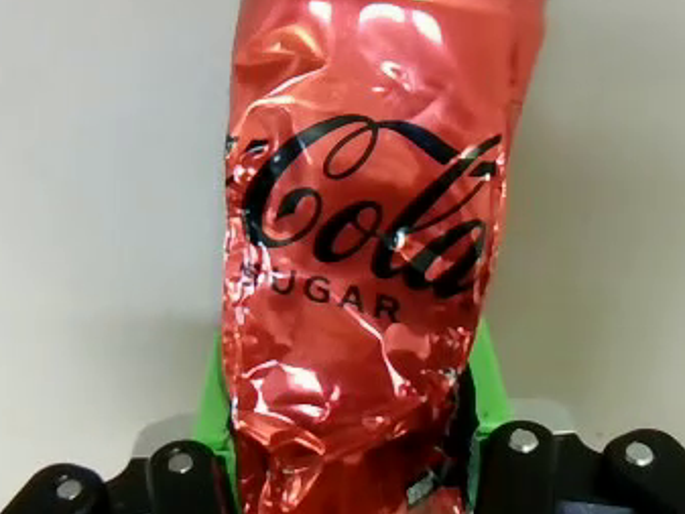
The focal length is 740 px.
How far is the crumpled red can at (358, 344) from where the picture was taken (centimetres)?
11.4 cm
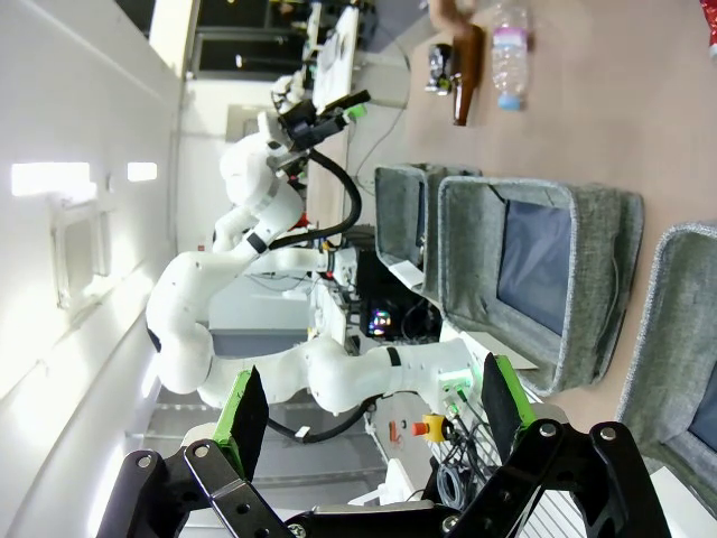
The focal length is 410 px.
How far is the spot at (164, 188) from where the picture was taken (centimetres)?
463.5 cm
